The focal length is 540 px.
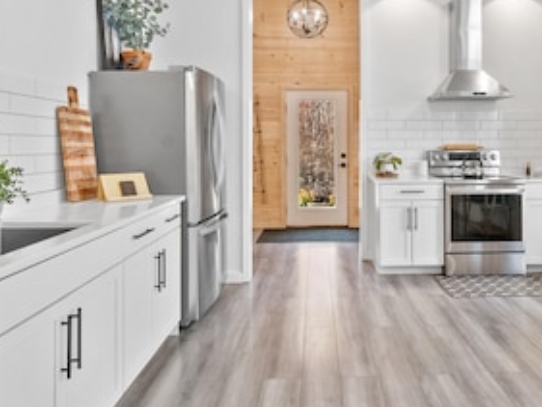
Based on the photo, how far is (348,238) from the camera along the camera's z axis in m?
6.70

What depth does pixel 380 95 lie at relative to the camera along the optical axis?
507cm

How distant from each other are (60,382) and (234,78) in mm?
2967

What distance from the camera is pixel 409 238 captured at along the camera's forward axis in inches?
183

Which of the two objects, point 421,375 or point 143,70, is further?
point 143,70

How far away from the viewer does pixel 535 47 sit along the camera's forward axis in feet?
15.9

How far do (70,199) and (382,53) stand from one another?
10.7ft

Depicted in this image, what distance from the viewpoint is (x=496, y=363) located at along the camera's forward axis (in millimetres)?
2785

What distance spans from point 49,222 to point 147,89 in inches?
52.7

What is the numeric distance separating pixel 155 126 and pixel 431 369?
2.10m

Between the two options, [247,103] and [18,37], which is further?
[247,103]

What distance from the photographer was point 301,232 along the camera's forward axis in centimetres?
730

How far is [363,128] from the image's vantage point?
510 cm

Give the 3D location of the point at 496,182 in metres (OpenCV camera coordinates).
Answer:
(1.97, -0.19, 4.46)

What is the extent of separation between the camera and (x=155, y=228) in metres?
2.84

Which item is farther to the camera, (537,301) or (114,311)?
(537,301)

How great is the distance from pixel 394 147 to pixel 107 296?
352 cm

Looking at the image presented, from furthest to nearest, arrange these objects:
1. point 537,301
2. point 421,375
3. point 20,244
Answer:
point 537,301 > point 421,375 > point 20,244

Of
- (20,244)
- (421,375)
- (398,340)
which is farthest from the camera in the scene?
(398,340)

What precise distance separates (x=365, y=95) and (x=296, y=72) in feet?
7.99

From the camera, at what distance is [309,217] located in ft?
25.1

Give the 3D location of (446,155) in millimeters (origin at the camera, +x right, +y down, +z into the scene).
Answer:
(1683, -465, 4914)

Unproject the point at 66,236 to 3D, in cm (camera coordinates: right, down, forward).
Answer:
(-68, 10, 194)
